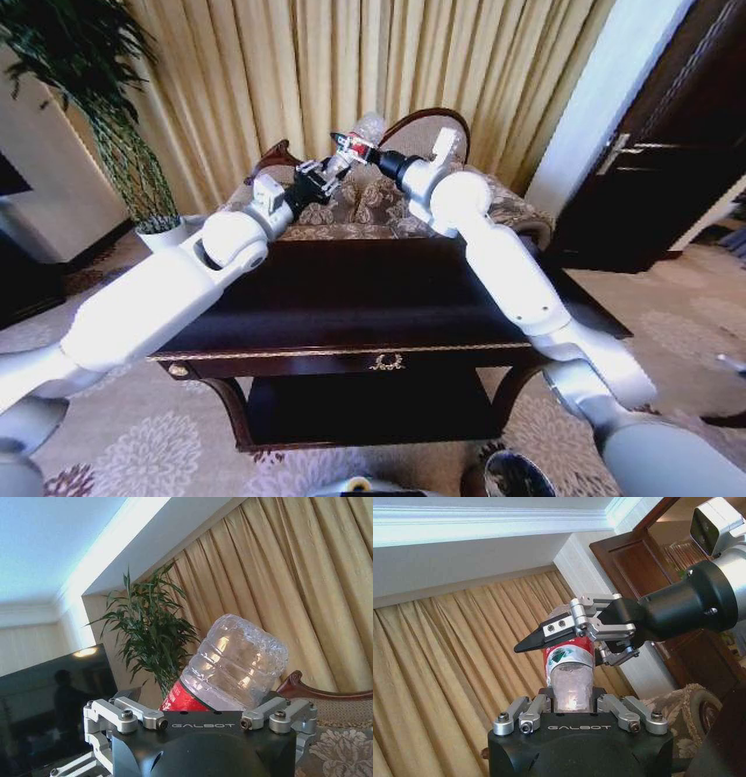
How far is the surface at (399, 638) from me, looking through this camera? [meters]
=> 1.89 m
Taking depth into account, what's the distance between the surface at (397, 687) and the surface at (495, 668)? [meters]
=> 0.78 m
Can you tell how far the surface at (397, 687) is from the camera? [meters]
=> 1.75 m
